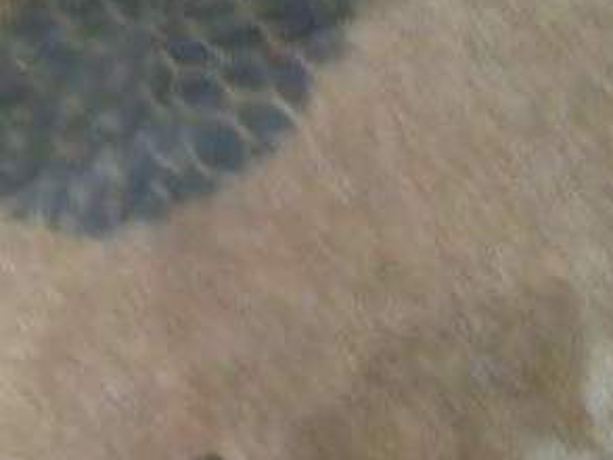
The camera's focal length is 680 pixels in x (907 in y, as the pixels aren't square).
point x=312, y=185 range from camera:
45.0 centimetres
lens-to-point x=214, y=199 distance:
46.6 centimetres
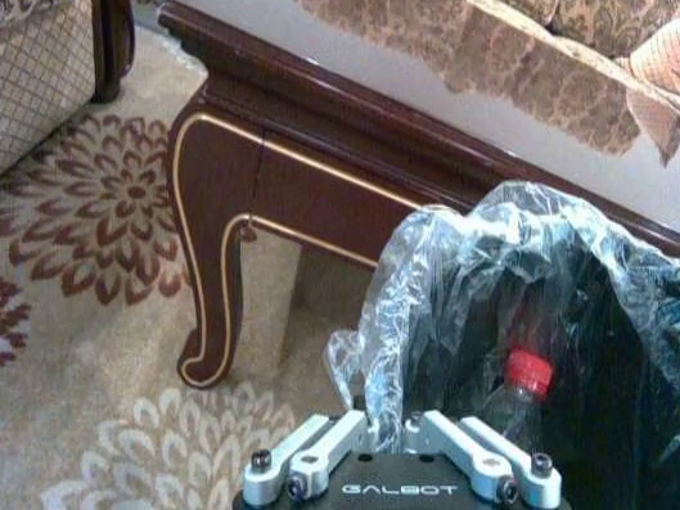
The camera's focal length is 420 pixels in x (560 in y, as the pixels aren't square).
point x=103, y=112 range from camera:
119.5 centimetres
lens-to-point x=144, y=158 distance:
113.3 centimetres
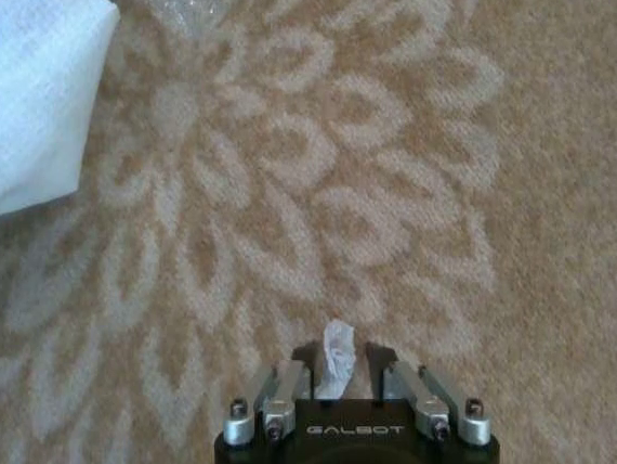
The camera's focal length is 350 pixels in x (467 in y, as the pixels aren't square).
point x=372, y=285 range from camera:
22.5 centimetres
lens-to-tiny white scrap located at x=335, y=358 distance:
20.7 centimetres
